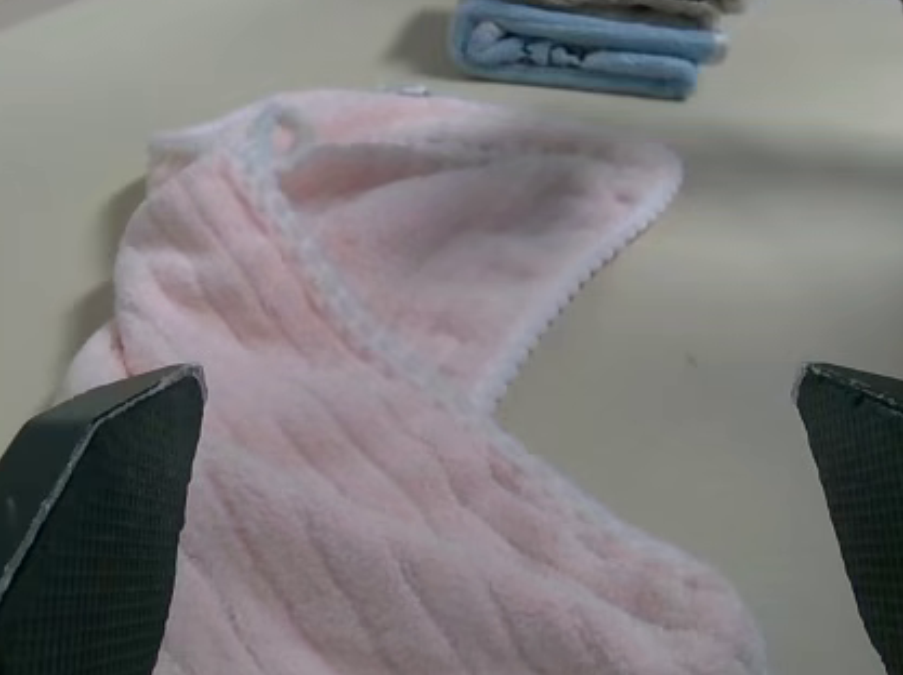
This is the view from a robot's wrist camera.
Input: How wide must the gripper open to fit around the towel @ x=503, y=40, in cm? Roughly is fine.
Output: 4 cm
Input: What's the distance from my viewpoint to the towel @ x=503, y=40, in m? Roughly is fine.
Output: 0.50 m
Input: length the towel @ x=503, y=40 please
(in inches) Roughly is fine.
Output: 6 in
